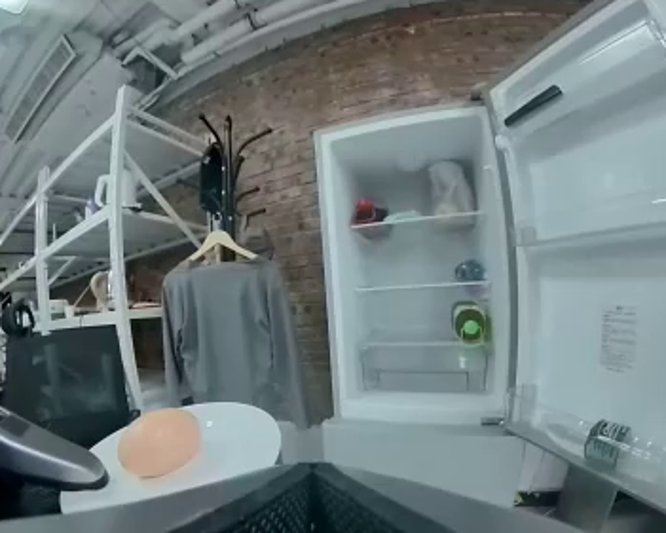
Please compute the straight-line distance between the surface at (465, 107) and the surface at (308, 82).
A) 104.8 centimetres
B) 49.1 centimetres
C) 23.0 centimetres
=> A
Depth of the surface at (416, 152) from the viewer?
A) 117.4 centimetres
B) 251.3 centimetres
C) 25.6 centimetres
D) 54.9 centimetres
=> D
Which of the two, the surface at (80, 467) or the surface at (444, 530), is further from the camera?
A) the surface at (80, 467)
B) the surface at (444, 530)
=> A
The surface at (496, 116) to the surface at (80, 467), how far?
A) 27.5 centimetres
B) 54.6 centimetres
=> B
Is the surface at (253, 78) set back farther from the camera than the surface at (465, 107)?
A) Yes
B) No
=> A
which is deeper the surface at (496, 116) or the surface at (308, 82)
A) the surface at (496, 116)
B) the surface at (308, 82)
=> B
